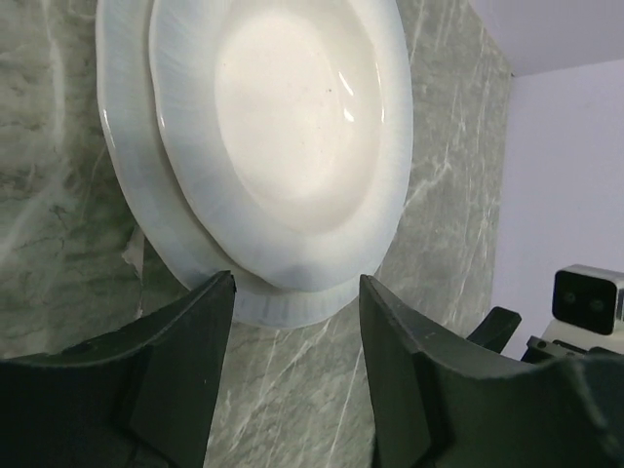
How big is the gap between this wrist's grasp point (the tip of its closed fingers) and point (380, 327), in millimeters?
53

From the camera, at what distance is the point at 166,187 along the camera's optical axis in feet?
0.427

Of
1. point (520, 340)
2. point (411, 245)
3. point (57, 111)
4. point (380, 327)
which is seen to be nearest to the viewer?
point (380, 327)

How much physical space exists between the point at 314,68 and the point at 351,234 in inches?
3.78

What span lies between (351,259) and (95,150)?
0.133m

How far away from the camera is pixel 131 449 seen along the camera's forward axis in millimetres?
72

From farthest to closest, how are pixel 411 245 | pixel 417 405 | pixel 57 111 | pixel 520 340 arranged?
pixel 520 340 > pixel 411 245 > pixel 57 111 > pixel 417 405

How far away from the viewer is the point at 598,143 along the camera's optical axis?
577mm

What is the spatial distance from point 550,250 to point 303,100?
0.577 m

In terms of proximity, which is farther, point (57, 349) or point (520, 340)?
point (520, 340)

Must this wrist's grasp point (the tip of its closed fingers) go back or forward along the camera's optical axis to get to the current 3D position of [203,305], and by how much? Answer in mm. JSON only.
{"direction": "back", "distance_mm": 40}

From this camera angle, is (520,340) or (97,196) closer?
(97,196)

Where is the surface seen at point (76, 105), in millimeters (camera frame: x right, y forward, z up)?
(-89, 143, 50)

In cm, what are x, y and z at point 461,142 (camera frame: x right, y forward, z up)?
(18.4, 46.4, 11.4)

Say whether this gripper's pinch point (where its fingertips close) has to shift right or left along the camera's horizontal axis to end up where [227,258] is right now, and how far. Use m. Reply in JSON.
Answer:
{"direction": "left", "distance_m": 0.027}

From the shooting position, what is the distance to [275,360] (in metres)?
0.239

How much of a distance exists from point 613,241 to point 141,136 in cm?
67.7

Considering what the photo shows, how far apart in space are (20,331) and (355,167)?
0.586 feet

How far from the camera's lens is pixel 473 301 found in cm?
55.4

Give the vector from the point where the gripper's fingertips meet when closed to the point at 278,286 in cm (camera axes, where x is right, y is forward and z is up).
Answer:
(-0.9, 2.3, -0.5)

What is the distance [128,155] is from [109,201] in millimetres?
45

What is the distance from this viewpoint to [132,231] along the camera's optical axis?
0.164 metres

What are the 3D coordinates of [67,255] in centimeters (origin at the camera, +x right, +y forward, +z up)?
(-9.3, 14.5, -0.7)

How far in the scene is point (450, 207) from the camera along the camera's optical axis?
45.3 cm

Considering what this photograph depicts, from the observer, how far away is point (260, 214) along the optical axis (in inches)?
6.39

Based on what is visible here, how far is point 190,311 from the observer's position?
0.328 feet

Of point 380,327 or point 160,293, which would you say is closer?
point 380,327
